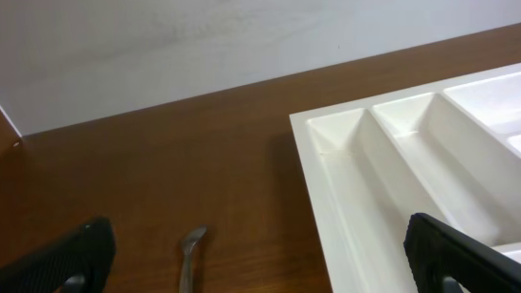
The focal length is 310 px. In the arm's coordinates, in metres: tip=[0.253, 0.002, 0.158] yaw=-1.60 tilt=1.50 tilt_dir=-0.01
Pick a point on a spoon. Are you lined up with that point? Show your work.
Spoon: at (194, 236)
Spot straight below the gripper: below the picture
Offset right in the picture ≈ -0.108 m
Offset up in the picture ≈ 0.150 m
Picture right, in the arm's axes = (cos(yaw), sin(yaw)) = (cos(-1.60), sin(-1.60)) = (-0.029, -1.000)
Picture up, in the arm's axes = (-sin(yaw), cos(yaw)) = (1.000, -0.029)
Move = offset right * picture right + offset up * picture up = -0.108 * (-0.029, -1.000) + 0.150 * (1.000, -0.029) = (0.153, 0.104) m
Target = tip + move = (0.253, 0.002) + (0.153, 0.104) = (0.406, 0.106) m
Length of the move = sqrt(0.153^2 + 0.104^2) = 0.185 m
Lined up (within 0.02 m)? 0.185 >= 0.02, so no
